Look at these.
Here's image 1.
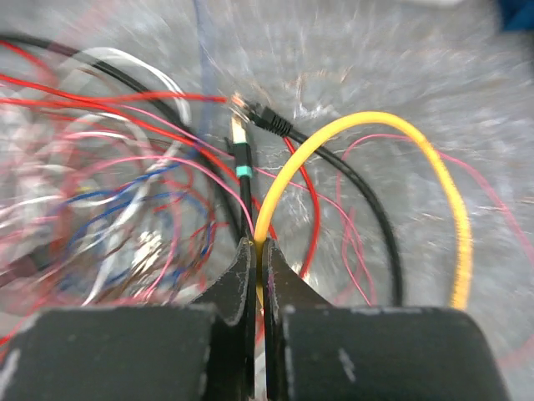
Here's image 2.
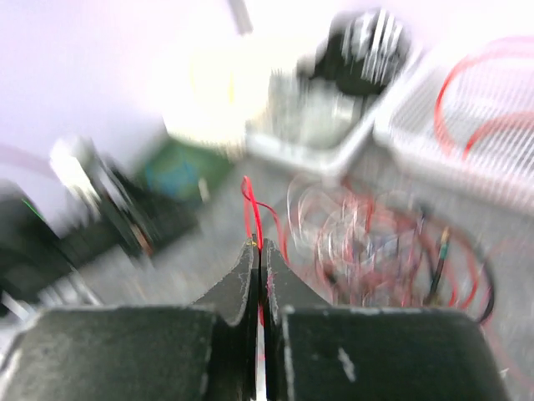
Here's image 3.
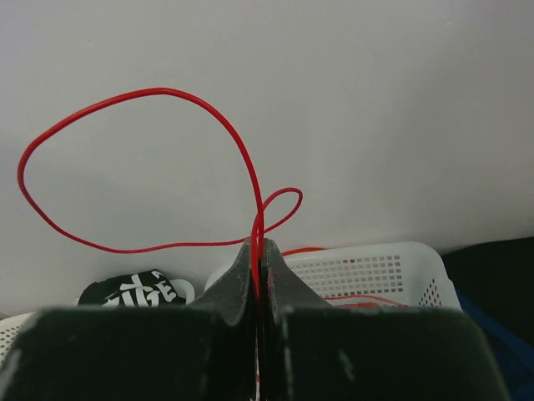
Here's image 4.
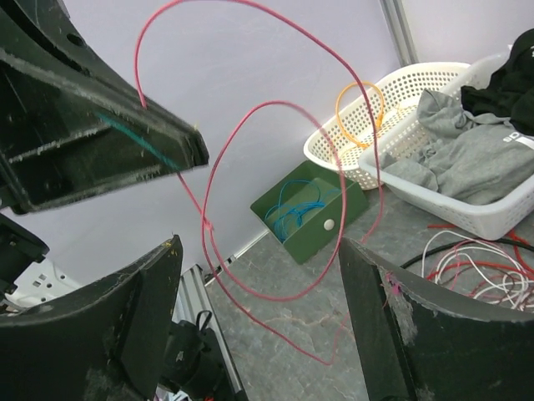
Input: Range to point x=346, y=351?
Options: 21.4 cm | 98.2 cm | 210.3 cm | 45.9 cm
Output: 45.9 cm
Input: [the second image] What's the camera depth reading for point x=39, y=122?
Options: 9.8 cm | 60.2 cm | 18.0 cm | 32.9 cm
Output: 60.2 cm
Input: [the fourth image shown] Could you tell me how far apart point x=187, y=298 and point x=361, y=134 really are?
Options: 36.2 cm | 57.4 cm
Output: 57.4 cm
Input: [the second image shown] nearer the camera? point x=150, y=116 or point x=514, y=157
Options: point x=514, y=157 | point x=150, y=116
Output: point x=514, y=157
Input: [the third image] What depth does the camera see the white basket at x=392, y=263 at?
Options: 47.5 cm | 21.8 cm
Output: 47.5 cm
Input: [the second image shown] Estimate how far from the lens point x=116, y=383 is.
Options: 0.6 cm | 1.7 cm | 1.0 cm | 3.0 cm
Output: 3.0 cm
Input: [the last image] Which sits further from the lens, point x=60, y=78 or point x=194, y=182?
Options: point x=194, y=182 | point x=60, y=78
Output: point x=194, y=182
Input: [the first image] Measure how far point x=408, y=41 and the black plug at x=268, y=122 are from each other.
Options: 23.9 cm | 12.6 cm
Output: 12.6 cm
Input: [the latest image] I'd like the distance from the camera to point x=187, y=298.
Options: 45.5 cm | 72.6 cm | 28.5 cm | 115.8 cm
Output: 72.6 cm
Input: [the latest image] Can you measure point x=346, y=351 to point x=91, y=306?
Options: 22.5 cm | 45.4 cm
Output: 45.4 cm
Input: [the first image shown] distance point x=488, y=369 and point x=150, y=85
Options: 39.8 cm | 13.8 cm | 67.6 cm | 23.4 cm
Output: 23.4 cm
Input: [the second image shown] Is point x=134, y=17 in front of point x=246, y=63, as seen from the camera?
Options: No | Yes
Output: Yes
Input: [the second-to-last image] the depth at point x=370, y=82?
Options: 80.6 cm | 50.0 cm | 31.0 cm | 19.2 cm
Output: 31.0 cm
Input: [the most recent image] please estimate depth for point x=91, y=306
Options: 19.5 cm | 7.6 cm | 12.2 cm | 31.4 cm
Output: 7.6 cm
